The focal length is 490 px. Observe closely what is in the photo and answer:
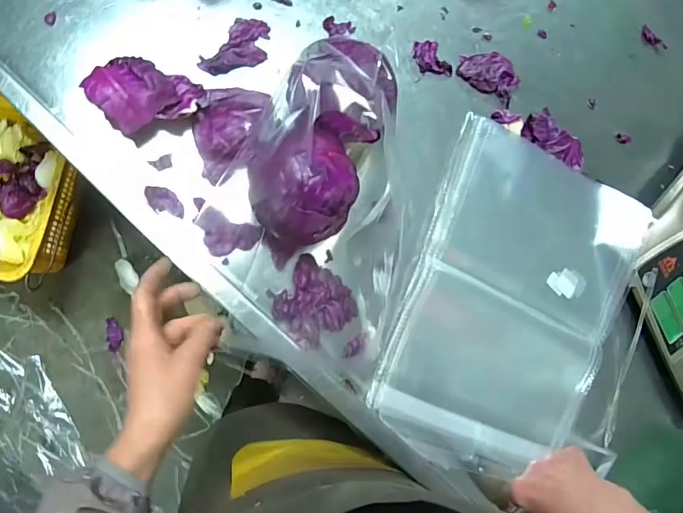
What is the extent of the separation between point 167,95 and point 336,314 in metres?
0.278

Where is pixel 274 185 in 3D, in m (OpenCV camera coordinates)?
(-0.055, -0.060, 0.404)

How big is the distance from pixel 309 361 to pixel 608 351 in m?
0.391

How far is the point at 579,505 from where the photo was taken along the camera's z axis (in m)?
0.312

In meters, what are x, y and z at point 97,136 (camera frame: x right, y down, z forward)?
(-0.251, -0.132, 0.456)

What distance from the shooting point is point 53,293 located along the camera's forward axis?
45.07 inches

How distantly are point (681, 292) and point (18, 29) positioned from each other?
2.885ft

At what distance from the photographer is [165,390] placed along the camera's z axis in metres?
0.327

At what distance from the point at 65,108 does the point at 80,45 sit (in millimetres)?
81

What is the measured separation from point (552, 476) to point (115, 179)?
0.483 m

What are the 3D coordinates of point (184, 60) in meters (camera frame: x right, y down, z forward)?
(-0.162, -0.215, 0.479)

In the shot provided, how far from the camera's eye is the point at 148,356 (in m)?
0.331

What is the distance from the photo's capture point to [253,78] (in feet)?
1.609

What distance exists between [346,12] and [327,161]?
9.55 inches

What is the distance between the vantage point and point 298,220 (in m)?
0.405

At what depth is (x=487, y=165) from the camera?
525 mm

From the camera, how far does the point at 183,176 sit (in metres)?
0.472

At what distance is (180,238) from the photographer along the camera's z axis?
1.477 ft
